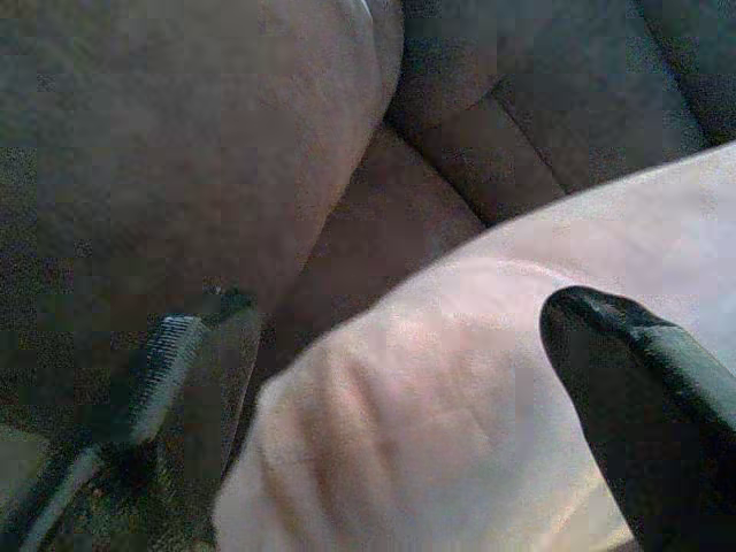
What distance is point [360, 236] from the camera at? Round it.
About 0.49 m.

Give me the direct distance from point [505, 412] to point [236, 396]. Round it.
About 0.07 m.

Estimate the distance from the camera to point [236, 396]. Round it.
About 0.09 m.

farther from camera: point [424, 385] or point [692, 40]?
Point [692, 40].

